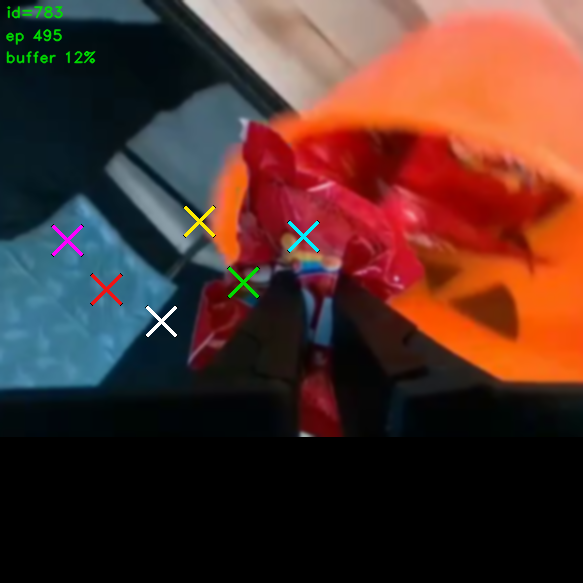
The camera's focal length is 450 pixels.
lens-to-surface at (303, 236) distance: 0.10 meters
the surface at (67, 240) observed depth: 1.95 meters
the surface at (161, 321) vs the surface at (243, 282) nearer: The surface at (243, 282)
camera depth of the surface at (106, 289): 2.02 meters
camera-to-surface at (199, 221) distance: 2.12 meters
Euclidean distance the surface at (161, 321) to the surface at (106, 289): 0.30 meters
